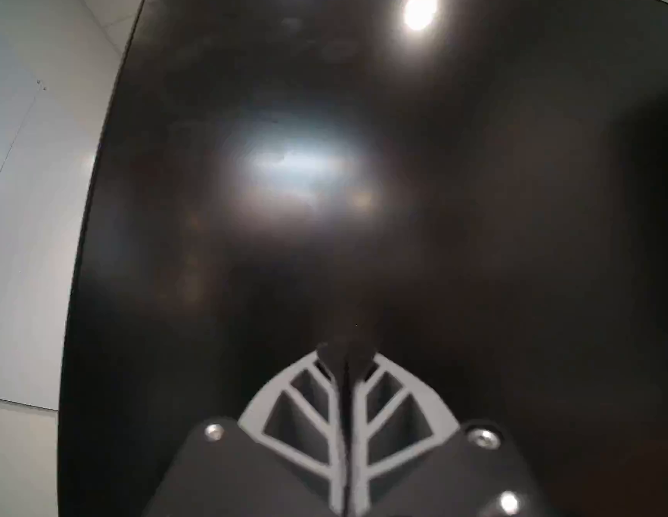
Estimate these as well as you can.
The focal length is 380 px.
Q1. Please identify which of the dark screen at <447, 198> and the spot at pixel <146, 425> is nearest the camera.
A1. The spot at pixel <146, 425> is nearer.

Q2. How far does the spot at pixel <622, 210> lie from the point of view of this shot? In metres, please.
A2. Roughly 0.145m from the viewpoint.

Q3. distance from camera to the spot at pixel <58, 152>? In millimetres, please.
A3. 1470mm.

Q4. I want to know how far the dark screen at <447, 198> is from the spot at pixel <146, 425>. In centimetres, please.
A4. 13.9cm

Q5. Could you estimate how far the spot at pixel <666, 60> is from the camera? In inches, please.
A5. The spot at pixel <666, 60> sits about 6.5in away.

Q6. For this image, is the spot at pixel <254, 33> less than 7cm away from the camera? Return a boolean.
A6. false

